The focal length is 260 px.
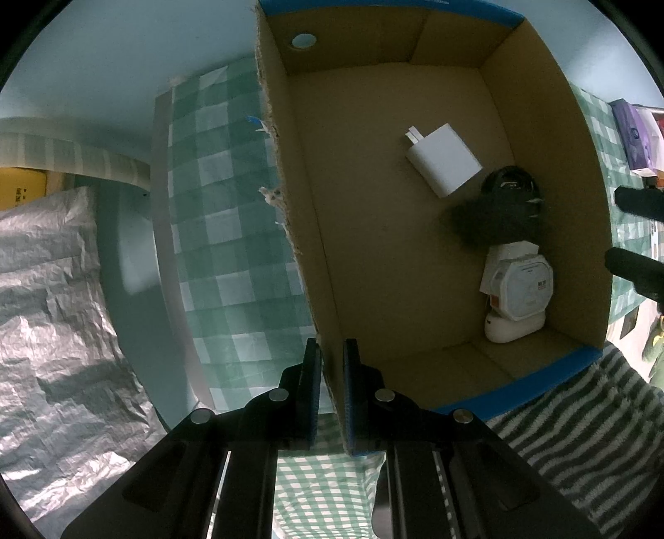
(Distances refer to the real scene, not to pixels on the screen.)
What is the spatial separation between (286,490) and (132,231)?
94.2 centimetres

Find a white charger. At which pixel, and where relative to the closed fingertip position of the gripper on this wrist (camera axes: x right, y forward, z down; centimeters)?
(444, 160), offset (9.3, 4.7, -13.3)

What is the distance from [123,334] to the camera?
33.9cm

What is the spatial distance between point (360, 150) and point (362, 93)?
0.063 metres

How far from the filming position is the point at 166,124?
20.0 cm

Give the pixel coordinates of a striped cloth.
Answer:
[581,427]

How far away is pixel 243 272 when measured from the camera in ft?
0.728

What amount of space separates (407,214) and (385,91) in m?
0.124

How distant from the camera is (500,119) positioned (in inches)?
7.39

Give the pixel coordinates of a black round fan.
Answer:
(511, 183)

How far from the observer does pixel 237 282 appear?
224mm

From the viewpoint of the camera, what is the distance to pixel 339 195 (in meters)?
0.207

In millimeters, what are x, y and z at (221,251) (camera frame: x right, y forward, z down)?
(-102, 220, -26)

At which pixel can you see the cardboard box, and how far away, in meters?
(374, 232), 0.211 meters

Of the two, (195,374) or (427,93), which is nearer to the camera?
(427,93)

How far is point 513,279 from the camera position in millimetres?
174

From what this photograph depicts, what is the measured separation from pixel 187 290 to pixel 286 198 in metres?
0.183

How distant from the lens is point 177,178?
21.0 centimetres

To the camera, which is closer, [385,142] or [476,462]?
[476,462]

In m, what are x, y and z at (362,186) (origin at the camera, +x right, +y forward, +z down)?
(0.027, 0.205, -0.079)

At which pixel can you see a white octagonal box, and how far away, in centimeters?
[523,286], 17.2 centimeters

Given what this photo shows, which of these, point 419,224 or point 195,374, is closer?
point 419,224
